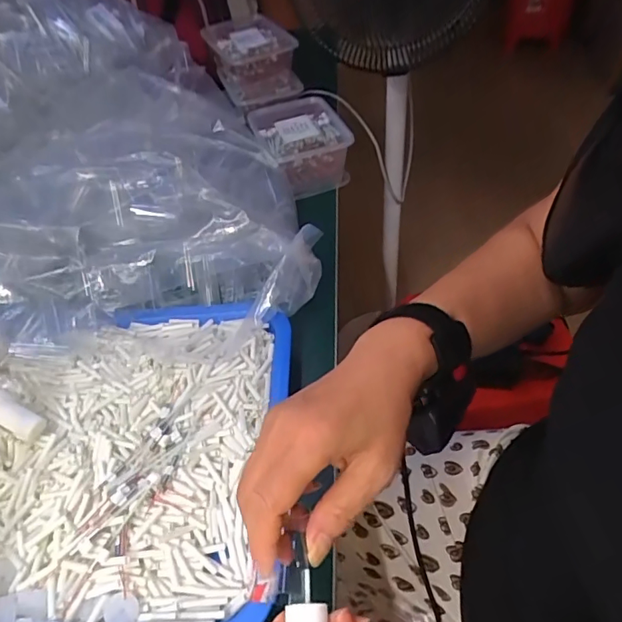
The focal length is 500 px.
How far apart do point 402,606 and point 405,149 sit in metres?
0.81

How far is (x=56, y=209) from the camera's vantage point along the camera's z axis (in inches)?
22.71

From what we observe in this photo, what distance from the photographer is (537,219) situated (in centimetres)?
40.0

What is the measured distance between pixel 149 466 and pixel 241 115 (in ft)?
1.75

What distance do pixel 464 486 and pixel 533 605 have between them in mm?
155

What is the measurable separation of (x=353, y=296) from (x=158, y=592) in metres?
1.04

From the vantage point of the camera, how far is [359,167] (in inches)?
39.39

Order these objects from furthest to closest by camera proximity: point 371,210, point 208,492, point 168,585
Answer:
point 371,210 > point 208,492 > point 168,585

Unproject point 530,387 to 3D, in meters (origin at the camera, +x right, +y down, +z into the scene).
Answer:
(0.317, 0.110, 0.719)

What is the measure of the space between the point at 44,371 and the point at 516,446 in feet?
1.52

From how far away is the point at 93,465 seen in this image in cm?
38.7

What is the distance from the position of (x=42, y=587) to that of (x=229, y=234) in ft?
1.06

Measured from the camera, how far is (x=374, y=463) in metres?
0.27

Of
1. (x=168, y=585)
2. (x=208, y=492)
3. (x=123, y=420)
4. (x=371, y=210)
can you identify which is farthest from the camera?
(x=371, y=210)

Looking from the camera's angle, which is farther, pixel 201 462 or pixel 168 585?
pixel 201 462

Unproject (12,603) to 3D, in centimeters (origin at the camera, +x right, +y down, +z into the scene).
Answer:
(-19.3, 18.9, 32.2)

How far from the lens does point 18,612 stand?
0.32 meters

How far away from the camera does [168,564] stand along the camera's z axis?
1.131ft

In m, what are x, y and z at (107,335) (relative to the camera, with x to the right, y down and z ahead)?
(-0.197, 0.024, 0.482)

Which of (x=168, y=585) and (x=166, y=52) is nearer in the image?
(x=168, y=585)

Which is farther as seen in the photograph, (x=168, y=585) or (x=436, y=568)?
(x=436, y=568)

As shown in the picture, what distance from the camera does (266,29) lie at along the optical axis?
727mm

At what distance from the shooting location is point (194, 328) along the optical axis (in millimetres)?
486
